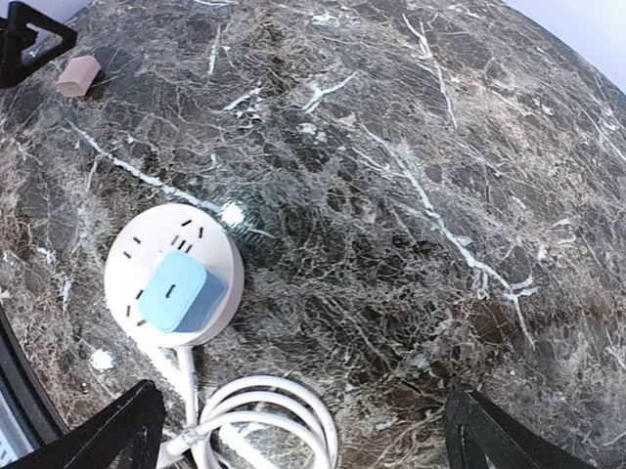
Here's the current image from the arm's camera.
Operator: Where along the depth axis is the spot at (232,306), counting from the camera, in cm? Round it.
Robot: 22 cm
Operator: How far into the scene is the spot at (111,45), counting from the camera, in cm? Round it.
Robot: 34 cm
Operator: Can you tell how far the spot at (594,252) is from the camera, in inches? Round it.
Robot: 9 in
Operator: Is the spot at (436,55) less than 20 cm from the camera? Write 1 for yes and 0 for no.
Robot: 0
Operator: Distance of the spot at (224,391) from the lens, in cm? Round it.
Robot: 20 cm
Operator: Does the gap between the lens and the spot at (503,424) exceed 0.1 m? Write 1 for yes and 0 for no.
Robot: 0
